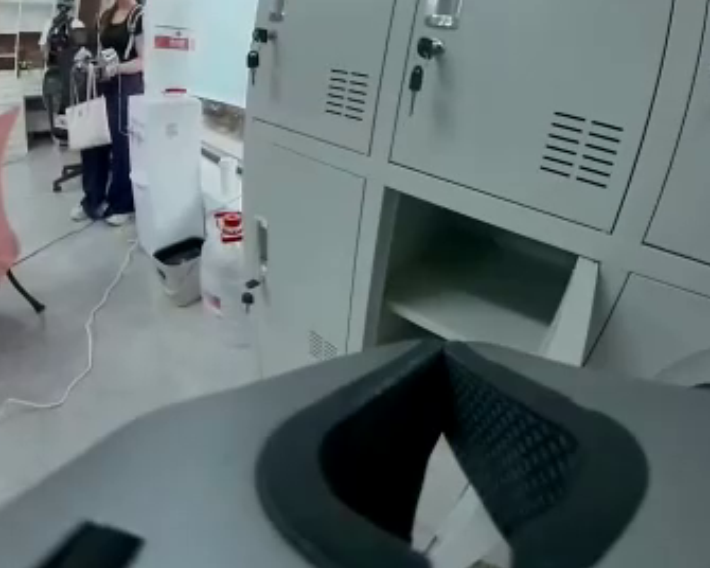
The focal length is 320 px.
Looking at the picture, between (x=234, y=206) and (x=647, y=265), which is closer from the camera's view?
(x=647, y=265)

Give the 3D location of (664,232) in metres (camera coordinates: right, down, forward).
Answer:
(0.273, -0.026, 0.203)

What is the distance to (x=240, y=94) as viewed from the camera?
5.670 feet

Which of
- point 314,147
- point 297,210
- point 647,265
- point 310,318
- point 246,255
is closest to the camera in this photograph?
point 647,265

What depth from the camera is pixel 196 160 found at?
149.7cm

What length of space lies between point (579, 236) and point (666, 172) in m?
0.102

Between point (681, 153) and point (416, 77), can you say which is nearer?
point (681, 153)

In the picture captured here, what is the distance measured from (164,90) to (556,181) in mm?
1668

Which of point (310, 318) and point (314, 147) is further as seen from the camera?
point (310, 318)

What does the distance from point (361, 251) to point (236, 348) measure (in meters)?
1.062

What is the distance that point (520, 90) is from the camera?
9.06 inches

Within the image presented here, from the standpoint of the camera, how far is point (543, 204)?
267 millimetres

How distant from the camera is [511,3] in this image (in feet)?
0.634

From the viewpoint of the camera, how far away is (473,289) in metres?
0.561

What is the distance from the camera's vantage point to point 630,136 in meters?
0.187

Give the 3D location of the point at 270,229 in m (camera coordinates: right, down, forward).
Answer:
(-0.152, -0.091, 0.577)

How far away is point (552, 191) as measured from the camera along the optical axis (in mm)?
256

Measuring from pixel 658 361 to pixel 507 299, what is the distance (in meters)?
0.289

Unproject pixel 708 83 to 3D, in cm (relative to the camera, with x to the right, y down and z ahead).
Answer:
(28.4, -14.1, 12.1)

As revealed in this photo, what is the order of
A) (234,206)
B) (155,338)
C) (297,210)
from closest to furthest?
(297,210), (155,338), (234,206)

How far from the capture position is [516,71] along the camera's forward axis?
22.4cm

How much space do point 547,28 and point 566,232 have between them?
201mm
